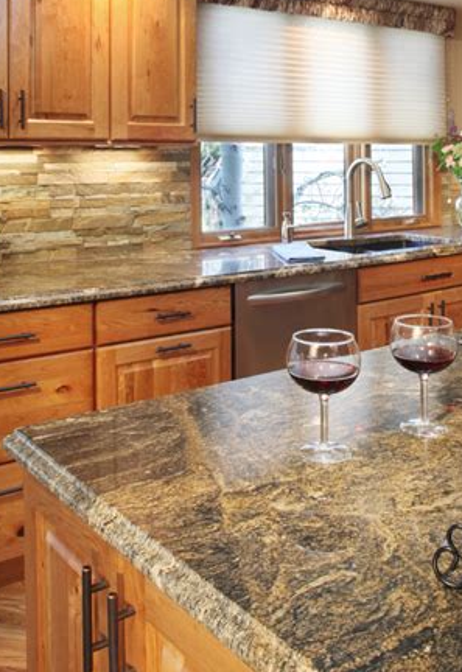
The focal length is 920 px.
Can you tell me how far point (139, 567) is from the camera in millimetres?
1036

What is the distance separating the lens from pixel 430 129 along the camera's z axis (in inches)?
207

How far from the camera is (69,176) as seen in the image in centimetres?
379

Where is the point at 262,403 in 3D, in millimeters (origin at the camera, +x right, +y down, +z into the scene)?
(57, 125, 1681)

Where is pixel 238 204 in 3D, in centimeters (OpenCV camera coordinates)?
(4, -64, 448)

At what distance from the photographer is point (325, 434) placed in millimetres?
1397

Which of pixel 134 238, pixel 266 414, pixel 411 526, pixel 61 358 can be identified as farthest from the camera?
pixel 134 238

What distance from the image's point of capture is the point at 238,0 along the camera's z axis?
4.17m

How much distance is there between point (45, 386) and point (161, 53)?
1.43m

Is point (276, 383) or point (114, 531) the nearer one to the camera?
point (114, 531)

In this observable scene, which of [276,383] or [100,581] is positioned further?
[276,383]

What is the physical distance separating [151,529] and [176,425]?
1.49 ft

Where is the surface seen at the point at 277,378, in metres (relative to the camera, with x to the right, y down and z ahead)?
(0.10, 0.09, 1.89)

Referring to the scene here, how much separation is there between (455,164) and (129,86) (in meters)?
2.15

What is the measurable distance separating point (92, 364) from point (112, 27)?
1284 mm

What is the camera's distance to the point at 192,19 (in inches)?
145

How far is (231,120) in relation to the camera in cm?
425

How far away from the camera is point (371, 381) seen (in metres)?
1.84

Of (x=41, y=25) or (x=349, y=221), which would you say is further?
(x=349, y=221)

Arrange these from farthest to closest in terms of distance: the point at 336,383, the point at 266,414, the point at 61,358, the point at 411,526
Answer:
the point at 61,358 → the point at 266,414 → the point at 336,383 → the point at 411,526

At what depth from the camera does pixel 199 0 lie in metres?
4.05

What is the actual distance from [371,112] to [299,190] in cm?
64

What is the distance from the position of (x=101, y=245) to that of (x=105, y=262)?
95 millimetres
